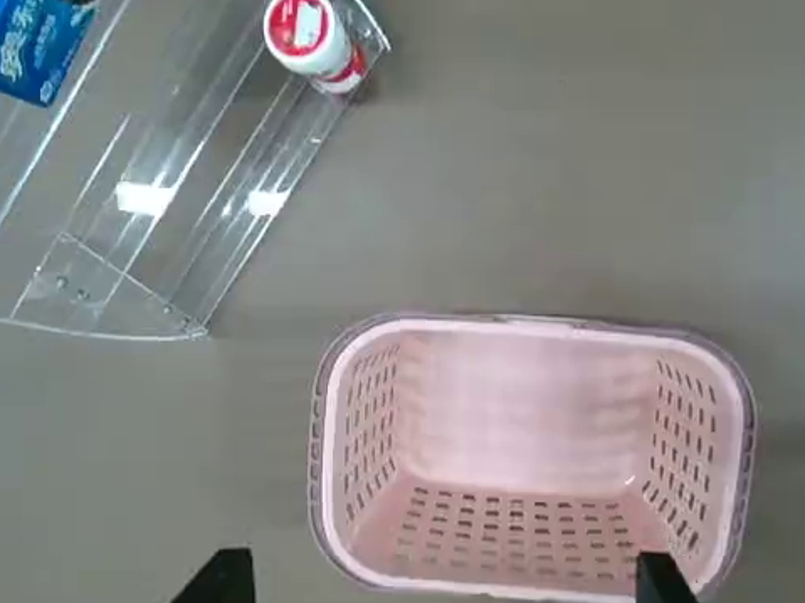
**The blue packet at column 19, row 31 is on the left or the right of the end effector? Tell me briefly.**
That's left.

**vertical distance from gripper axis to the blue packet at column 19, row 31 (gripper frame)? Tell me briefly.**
Offset is 20 cm up.

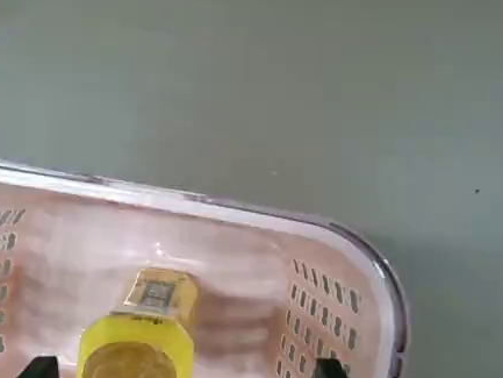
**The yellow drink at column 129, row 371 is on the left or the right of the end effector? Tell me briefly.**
That's left.

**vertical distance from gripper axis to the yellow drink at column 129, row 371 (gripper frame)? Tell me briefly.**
Offset is 3 cm down.

